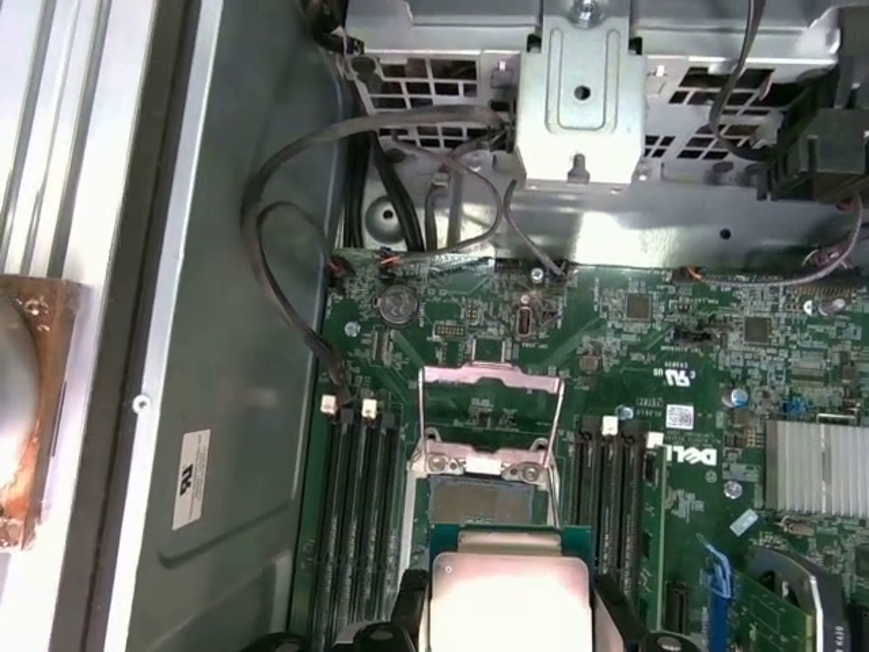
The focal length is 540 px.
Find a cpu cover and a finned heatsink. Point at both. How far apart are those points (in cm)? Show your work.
Cpu cover: at (490, 374), depth: about 22.6 cm
Finned heatsink: at (815, 466), depth: about 24.8 cm
Offset in the image plane: about 16.0 cm
Depth offset = 24.8 - 22.6 = 2.2 cm
Straight-line distance = sqrt(offset in the image plane^2 + depth offset^2) = sqrt(16.0^2 + 2.2^2) = 16.2 cm
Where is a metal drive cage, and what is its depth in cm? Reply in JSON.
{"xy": [584, 95], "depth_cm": 20.9}
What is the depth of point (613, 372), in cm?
27.1
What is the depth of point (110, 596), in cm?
12.9
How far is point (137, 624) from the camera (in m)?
0.150
